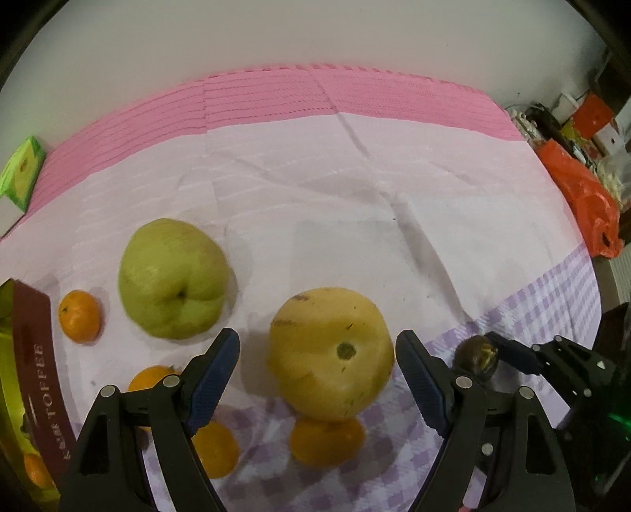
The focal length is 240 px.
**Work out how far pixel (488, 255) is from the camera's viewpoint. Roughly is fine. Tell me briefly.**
I'd say 19 cm.

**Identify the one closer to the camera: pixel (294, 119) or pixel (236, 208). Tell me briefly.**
The closer one is pixel (236, 208).

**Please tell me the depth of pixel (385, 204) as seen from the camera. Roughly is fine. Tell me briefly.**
19 cm, roughly.

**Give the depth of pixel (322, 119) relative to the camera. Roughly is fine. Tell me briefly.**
22 cm, roughly.

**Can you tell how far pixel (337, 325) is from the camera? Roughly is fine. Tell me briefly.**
That's 10 cm.

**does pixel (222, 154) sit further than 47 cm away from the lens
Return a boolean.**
false

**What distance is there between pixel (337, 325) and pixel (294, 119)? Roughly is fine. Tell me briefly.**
I get 22 cm.

